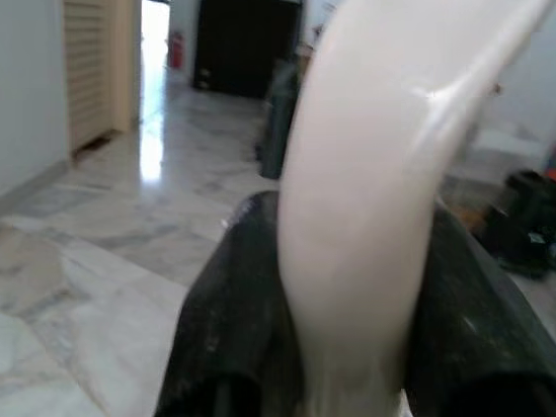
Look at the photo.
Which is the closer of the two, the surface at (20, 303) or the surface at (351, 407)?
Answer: the surface at (351, 407)
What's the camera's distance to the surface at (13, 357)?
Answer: 0.962 metres
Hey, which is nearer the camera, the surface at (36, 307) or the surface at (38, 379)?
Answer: the surface at (38, 379)
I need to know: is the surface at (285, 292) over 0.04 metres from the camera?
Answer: yes
